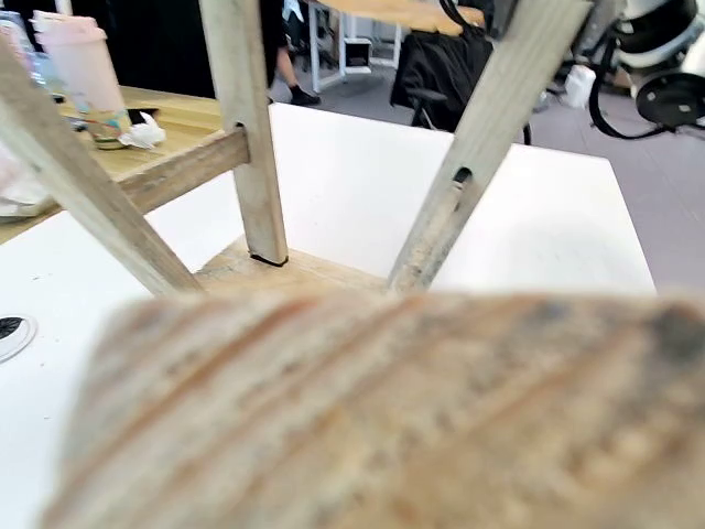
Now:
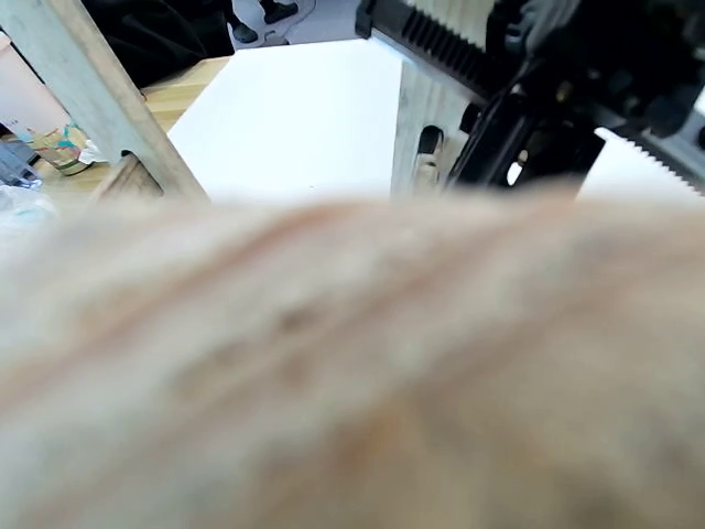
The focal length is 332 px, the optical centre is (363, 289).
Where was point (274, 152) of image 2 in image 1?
[297, 177]
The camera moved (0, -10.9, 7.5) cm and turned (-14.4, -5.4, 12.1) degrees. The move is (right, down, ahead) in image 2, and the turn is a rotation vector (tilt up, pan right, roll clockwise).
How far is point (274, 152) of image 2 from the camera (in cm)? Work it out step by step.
Same point in image 1: (297, 177)
Lens distortion: small
With the camera's turn undone = (297, 177) rotated by (14.4, 5.4, -12.1) degrees = (289, 93)
Shift in y = 93 − 152 = -59 px
Pixels from centre = 93 − 289 = -196 px
Depth = (focal length × move down − pixels from centre × move ahead) ÷ shift = (332 × (-10.9) − (-196) × 7.5) ÷ (-59) = (-3618.8 − (-1470)) ÷ (-59) = -2148.8 ÷ (-59) = 36.4 cm
